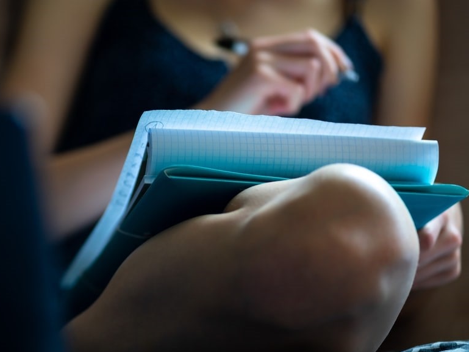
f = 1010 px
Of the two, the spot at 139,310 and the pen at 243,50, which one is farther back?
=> The pen at 243,50.
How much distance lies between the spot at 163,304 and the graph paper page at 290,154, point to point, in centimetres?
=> 10.2 cm.
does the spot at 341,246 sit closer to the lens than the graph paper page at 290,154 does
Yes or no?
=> Yes.
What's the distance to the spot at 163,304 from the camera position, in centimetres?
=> 47.1 cm.
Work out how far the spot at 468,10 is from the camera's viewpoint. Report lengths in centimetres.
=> 83.4 cm.
